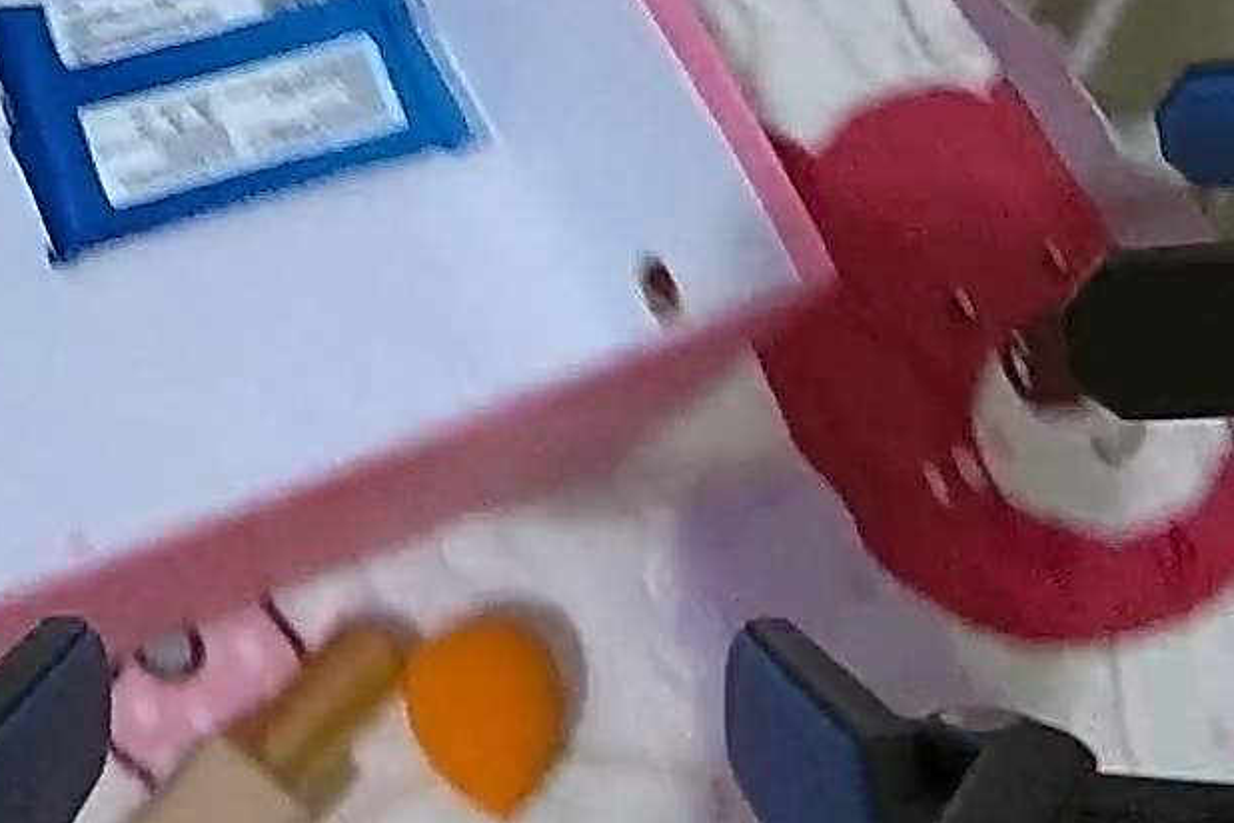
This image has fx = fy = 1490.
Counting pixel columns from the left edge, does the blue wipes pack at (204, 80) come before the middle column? yes
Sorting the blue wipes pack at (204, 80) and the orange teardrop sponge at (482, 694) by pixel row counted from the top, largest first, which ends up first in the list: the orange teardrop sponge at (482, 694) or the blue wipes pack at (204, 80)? the orange teardrop sponge
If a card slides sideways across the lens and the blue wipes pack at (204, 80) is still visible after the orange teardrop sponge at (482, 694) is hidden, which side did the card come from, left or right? right
